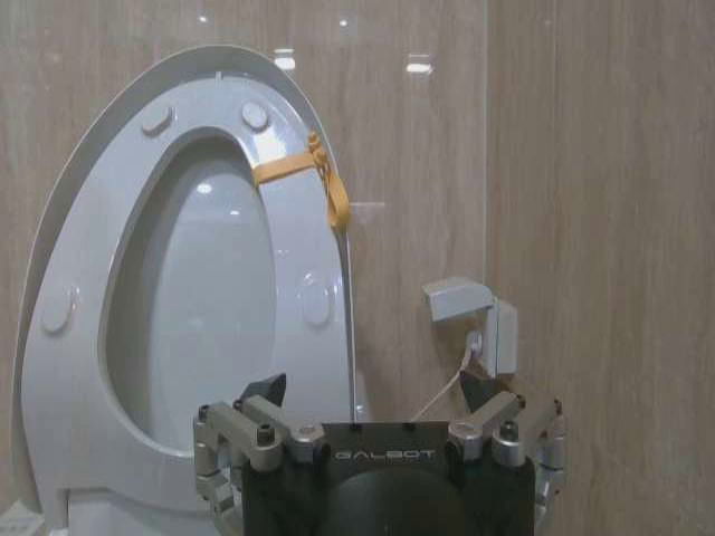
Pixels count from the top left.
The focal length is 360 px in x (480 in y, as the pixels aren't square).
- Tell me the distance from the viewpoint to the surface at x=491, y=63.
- ~731 mm
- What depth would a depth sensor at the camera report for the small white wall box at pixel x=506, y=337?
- ~612 mm
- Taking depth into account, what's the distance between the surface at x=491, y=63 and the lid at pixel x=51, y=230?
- ~768 mm
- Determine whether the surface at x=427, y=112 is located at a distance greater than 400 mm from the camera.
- Yes
